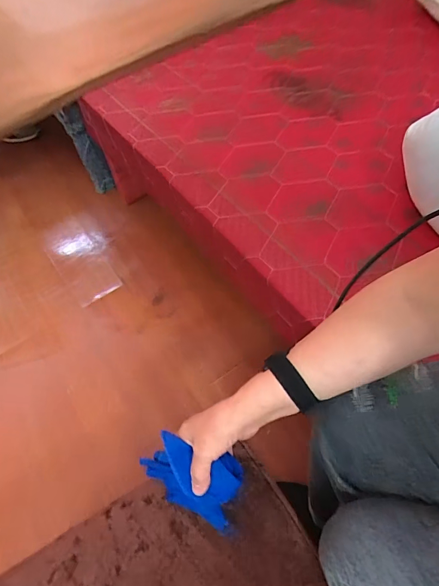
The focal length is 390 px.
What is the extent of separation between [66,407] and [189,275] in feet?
1.43

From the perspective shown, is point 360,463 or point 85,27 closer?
point 360,463

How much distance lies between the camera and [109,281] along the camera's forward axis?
112.2cm

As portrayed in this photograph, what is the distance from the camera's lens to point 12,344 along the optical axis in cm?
97.7

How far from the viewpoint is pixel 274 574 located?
0.40 meters

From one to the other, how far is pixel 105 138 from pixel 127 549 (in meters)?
0.88

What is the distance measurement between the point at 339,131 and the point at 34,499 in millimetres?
972

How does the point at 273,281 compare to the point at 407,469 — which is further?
the point at 273,281

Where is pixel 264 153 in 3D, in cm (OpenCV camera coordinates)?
(8.9, -27.8, 79.7)

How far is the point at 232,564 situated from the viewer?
0.41 metres

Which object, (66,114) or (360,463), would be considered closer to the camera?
(360,463)

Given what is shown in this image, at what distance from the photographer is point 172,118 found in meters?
0.88

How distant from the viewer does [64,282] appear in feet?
3.71

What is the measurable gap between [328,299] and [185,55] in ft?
2.49

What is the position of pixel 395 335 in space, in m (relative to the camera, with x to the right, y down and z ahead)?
(0.159, 0.039, 0.353)

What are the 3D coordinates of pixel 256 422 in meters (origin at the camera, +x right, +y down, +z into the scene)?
(0.038, 0.135, 0.401)

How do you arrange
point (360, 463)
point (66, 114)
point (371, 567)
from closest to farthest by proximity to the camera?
point (371, 567) → point (360, 463) → point (66, 114)

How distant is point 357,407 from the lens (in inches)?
15.59

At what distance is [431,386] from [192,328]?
2.247ft

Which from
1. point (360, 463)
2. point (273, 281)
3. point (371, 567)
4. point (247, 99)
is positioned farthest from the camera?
point (247, 99)

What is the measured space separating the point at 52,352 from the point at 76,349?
0.08 metres

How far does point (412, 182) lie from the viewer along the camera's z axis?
0.62 meters

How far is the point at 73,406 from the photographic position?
2.845 feet
